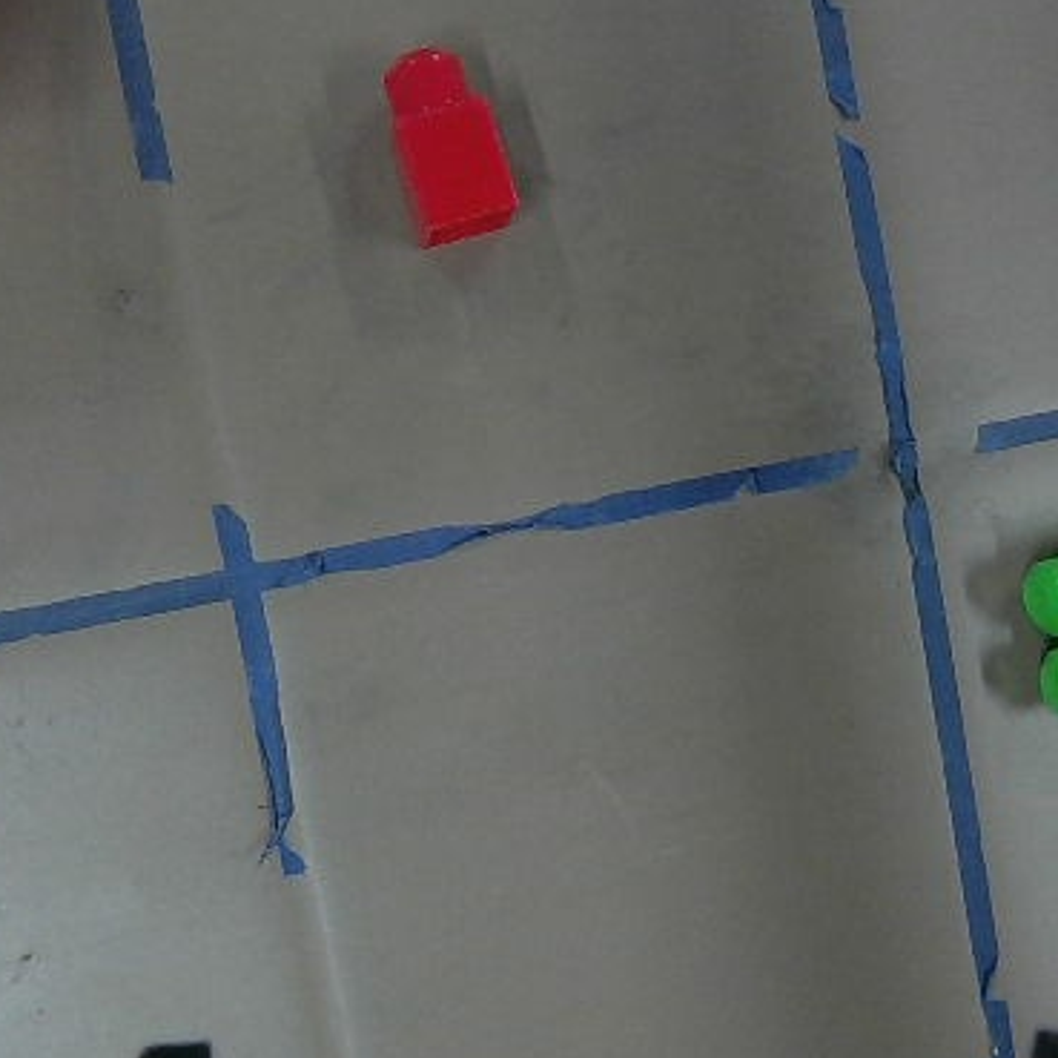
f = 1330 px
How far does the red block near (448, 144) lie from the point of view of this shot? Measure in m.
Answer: 0.421 m.
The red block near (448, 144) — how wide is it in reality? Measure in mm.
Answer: 32 mm or so.
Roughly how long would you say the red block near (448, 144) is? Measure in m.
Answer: Best guess, 0.060 m.
